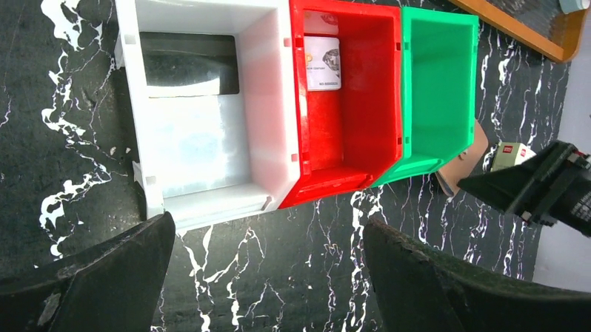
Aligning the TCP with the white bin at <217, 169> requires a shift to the left.
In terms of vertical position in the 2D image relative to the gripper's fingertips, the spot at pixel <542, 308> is further down.
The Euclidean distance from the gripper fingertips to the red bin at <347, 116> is 247 mm.
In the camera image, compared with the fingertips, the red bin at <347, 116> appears higher.
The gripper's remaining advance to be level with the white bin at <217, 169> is 124 mm.
